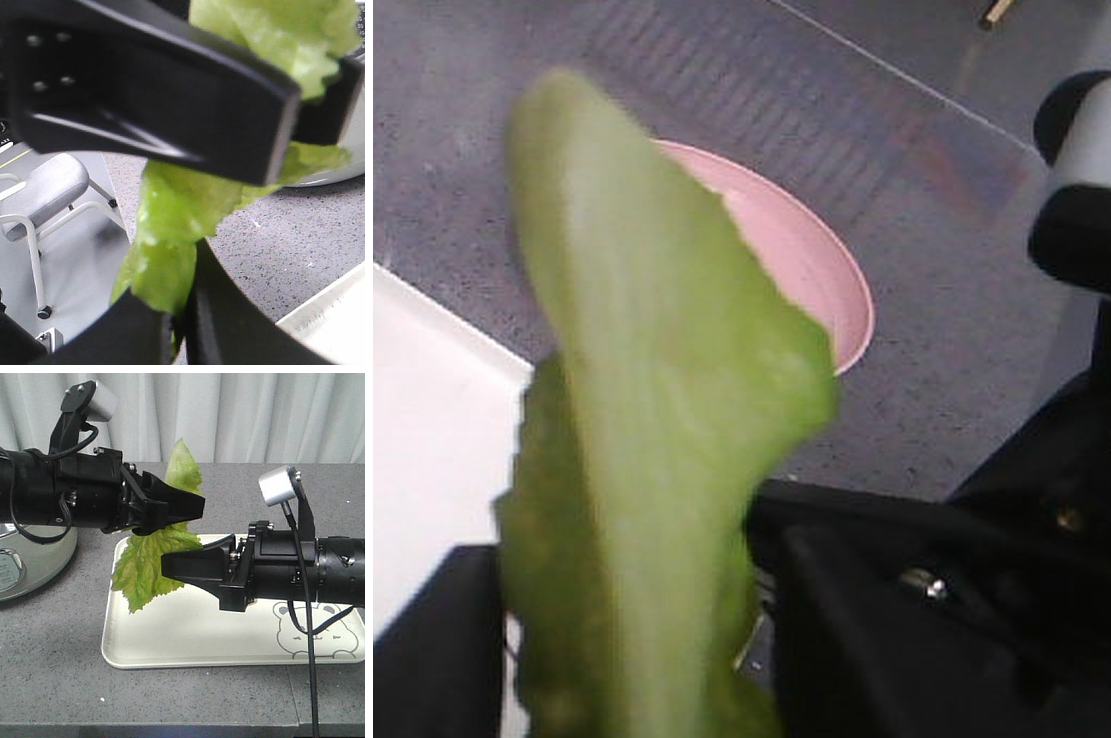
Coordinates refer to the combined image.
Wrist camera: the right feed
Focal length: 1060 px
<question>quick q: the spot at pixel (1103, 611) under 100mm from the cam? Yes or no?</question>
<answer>no</answer>
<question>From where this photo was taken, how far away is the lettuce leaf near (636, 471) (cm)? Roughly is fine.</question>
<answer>10cm</answer>
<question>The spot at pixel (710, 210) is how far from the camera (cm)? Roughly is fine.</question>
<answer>11cm</answer>
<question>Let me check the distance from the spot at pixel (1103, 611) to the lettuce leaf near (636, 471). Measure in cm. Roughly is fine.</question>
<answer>9cm</answer>
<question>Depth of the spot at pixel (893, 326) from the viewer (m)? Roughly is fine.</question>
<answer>0.64m</answer>
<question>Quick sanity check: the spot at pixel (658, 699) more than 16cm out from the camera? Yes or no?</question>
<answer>no</answer>
